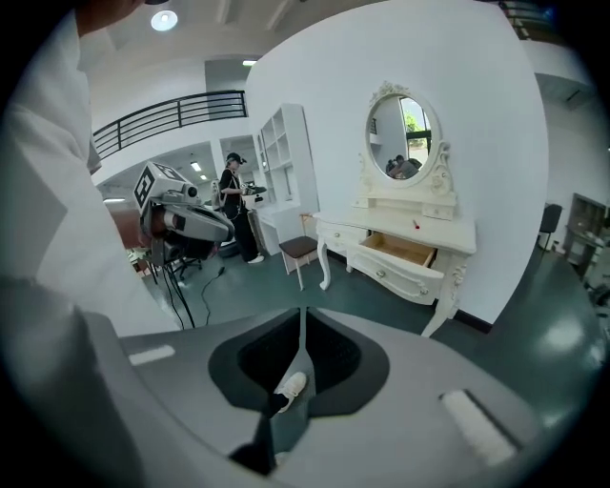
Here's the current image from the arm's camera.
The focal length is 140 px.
From this vantage point, how far off is the spot at 419,130, in m?
That's 0.60 m.
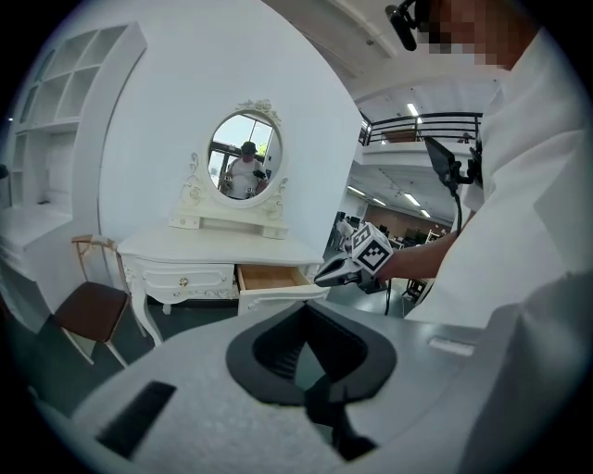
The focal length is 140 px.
From this vantage point, how far off is the spot at 368,161, in m?
That's 3.00 m.
